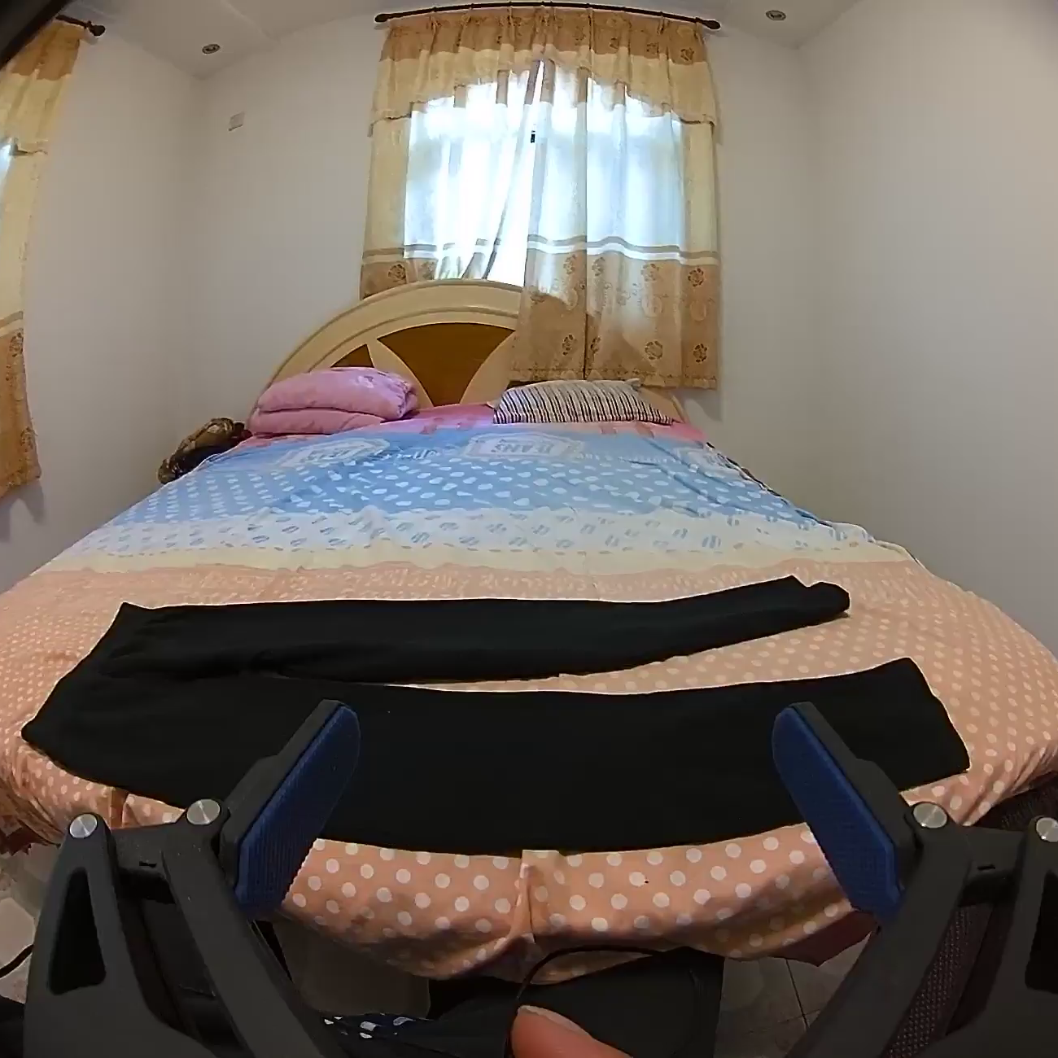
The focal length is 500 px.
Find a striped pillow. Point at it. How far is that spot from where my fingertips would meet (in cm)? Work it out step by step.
Where the fingertips would meet: pixel (566, 700), depth ~ 12.9 cm
Striped pillow: pixel (543, 402), depth ~ 167.4 cm
Ahead = object depth - fingertip depth = 167.4 - 12.9 = 154.5 cm
Right of the fingertips ~ -6.7 cm
Down from the fingertips ~ -59.1 cm
Total distance = sqrt(ahead**2 + right**2 + down**2) = sqrt(154.5**2 + (-6.7)**2 + (-59.1)**2) = 165.6 cm
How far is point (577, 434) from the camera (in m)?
1.474
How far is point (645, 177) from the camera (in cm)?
161.1
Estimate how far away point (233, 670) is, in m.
0.387
